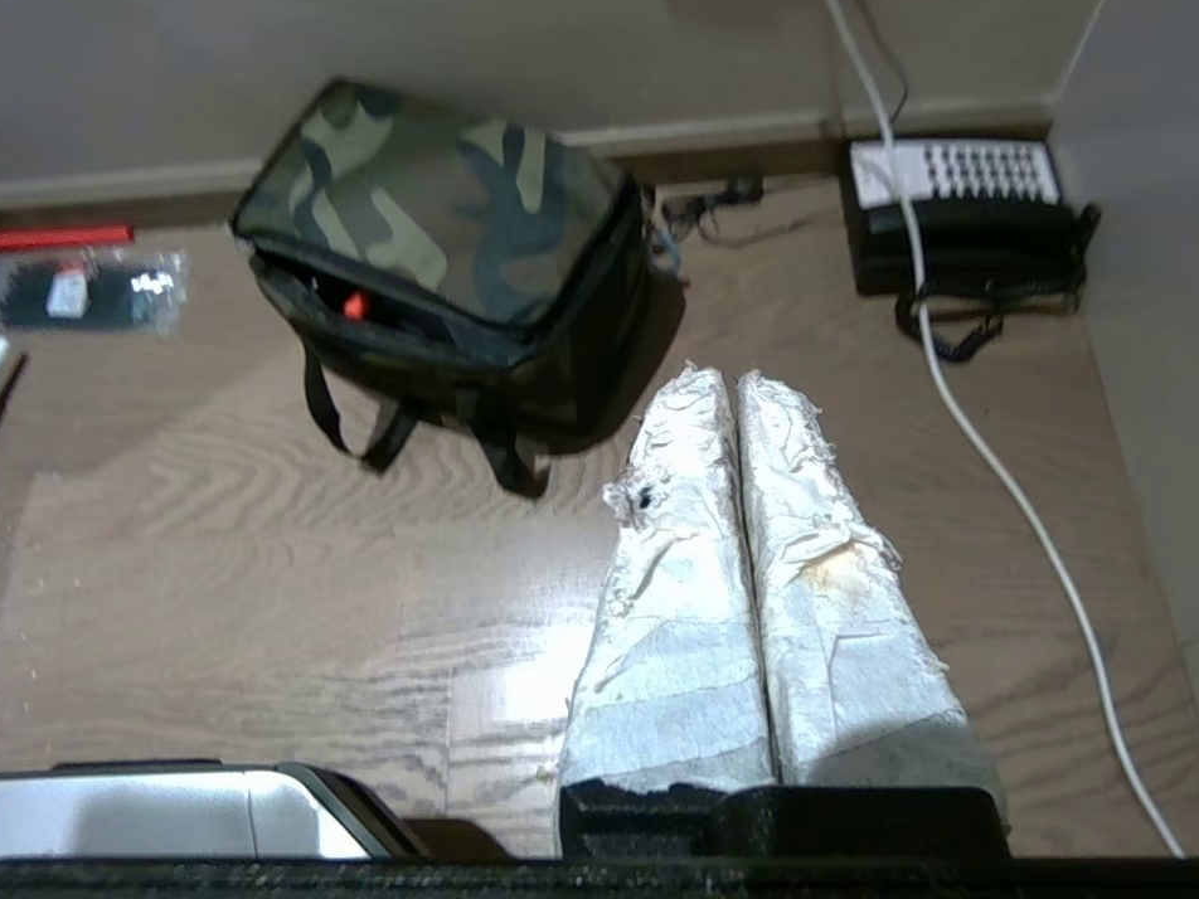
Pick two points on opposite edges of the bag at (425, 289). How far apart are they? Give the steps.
Actual span ≈ 34.9 cm
Edges: (233, 219), (623, 362)
Apparent span = √((623 − 233)² + (362 − 219)²) = 415 px
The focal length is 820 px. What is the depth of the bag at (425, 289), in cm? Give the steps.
Depth = focal length × actual span ÷ apparent span = 820 × 34.9 ÷ 415 = 69.0 cm
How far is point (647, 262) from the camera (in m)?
0.729
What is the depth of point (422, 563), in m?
0.730
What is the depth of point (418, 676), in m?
0.690
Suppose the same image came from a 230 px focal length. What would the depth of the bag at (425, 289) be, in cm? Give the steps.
Depth = focal length × actual span ÷ apparent span = 230 × 34.9 ÷ 415 = 19.3 cm
